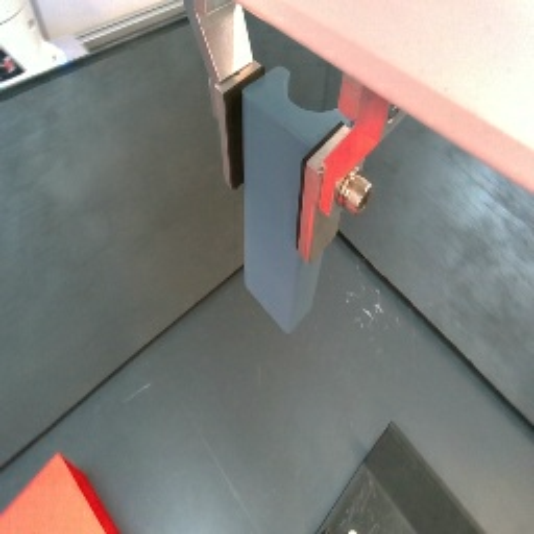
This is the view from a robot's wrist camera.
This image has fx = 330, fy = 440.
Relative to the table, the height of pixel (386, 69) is 11.3 inches.
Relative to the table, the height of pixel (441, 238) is 2.2 inches.
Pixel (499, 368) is 0.8 inches above the table.
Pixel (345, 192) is 9.7 inches above the table.
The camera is 12.6 inches above the table.
